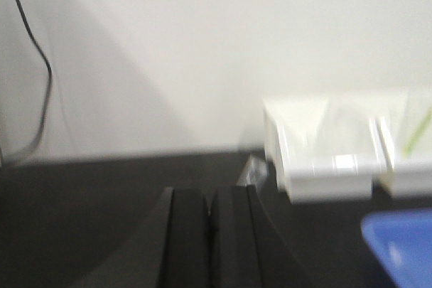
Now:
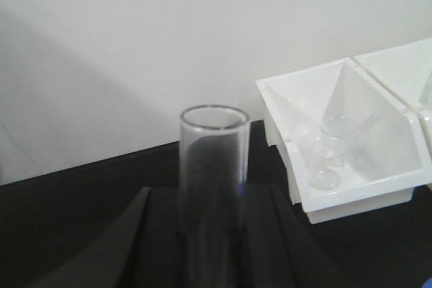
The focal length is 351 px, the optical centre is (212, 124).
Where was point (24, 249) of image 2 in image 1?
[54, 191]
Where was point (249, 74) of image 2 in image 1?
[258, 103]
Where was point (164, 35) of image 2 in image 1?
[201, 60]
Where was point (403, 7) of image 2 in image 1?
[381, 74]
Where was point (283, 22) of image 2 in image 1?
[289, 67]
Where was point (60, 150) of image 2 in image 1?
[97, 137]
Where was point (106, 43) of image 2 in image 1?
[157, 57]
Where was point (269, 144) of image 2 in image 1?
[266, 156]
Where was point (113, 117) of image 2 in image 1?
[146, 117]
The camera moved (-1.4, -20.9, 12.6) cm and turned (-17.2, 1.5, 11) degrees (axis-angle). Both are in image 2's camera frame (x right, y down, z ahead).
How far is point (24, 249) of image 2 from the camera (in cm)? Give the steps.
Match in image 1: (54, 191)
Lens distortion: small
With the camera's turn undone = (54, 191) rotated by (17.2, -1.5, -11) degrees = (52, 115)
Disparity in y = 115 - 249 = -134 px
Pixels from centre = 115 - 124 = -9 px
Depth = (focal length × move down - pixels from centre × move ahead) / disparity = (351 × (-20.9) - (-9) × 12.6) / (-134) = (-7335.9 - (-113.4)) / (-134) = -7222.5 / (-134) = 53.9 cm
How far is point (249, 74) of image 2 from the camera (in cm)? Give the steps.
Match in image 1: (258, 103)
Lens distortion: small
With the camera's turn undone = (258, 103) rotated by (17.2, -1.5, -11) degrees = (236, -16)
Disparity in y = -16 - 74 = -90 px
Pixels from centre = -16 - 124 = -140 px
Depth = (focal length × move down - pixels from centre × move ahead) / disparity = (351 × (-20.9) - (-140) × 12.6) / (-90) = (-7335.9 - (-1764)) / (-90) = -5571.9 / (-90) = 61.9 cm
